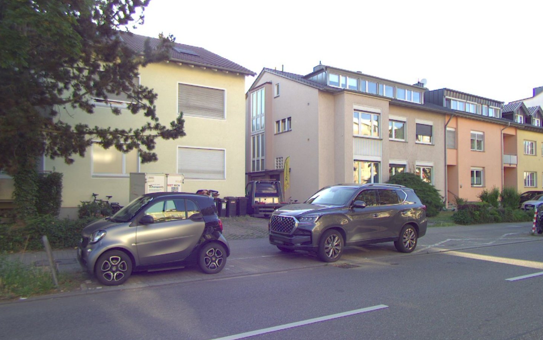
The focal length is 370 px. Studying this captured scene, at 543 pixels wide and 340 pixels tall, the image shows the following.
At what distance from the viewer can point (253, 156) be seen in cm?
2934

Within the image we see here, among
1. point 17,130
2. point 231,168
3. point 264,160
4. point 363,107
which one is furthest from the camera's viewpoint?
point 264,160

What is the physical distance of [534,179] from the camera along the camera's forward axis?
3918 cm

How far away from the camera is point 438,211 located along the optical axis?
83.4 feet

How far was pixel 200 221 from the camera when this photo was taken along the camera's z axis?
7159 mm

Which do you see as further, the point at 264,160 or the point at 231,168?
the point at 264,160

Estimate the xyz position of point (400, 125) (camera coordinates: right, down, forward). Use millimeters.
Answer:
(9780, -3255, 28826)

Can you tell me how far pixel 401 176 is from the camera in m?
24.7

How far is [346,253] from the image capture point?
9.53 metres

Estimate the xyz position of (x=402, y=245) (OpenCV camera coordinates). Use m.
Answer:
(3.58, 1.99, 10.29)

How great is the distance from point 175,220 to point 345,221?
4.24m

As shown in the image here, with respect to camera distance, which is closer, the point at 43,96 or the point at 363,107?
the point at 43,96

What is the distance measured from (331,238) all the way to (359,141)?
54.2 ft

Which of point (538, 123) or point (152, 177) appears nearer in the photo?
point (152, 177)

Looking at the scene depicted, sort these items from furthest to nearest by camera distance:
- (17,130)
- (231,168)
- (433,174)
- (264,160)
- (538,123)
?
(538,123) → (433,174) → (264,160) → (231,168) → (17,130)

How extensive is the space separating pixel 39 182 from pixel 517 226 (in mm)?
20279

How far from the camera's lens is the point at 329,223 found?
338 inches

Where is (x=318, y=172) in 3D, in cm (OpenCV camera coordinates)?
(295, 15, 2364)

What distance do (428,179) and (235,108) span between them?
17717 mm

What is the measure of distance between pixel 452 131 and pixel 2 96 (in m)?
31.8

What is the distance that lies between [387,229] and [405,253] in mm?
731

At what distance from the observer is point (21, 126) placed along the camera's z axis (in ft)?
26.7

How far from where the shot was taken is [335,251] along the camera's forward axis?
8894 mm
